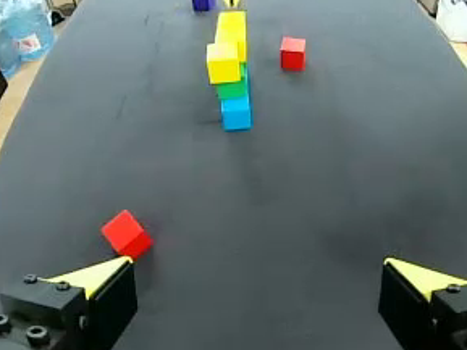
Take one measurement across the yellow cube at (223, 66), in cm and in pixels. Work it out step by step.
Real size ≈ 4.2 cm
Endpoints: (223, 42), (223, 83)
Size in the image = 83 − 42 = 41 px
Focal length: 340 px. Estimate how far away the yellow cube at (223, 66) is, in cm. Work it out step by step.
Depth = focal length × real size ÷ size in the image = 340 × 4.2 ÷ 41 = 34.8 cm
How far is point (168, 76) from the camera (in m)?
0.447
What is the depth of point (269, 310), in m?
0.256
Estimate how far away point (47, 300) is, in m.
0.064
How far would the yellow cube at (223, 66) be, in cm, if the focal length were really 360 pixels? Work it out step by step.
Depth = focal length × real size ÷ size in the image = 360 × 4.2 ÷ 41 = 36.9 cm
